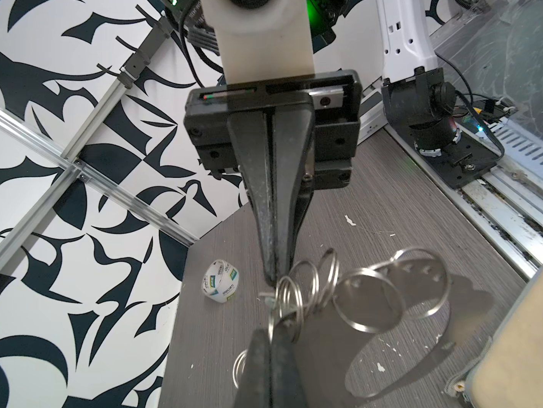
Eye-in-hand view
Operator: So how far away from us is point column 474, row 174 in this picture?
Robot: About 386mm
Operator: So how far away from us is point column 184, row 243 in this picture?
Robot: About 951mm
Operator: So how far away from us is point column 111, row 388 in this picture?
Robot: About 568mm
